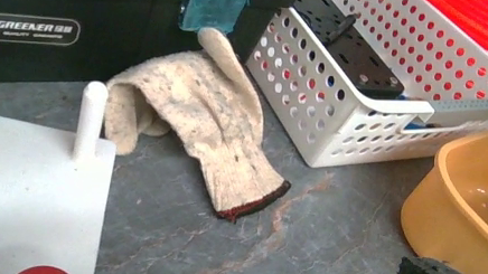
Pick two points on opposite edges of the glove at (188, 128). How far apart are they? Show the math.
True size ≈ 12.2 cm
Edges: (151, 59), (237, 216)
Size in pixels = √((237 − 151)² + (216 − 59)²) = 179 px
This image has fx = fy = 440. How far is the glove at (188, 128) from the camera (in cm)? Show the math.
Distance from the camera = focal length × true size ÷ size in pixels = 440 × 12.2 ÷ 179 = 30.0 cm
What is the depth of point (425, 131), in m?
0.35
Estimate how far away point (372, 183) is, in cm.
36.4
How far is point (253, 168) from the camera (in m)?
0.32
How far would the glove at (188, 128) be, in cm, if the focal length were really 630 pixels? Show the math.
Distance from the camera = focal length × true size ÷ size in pixels = 630 × 12.2 ÷ 179 = 42.9 cm
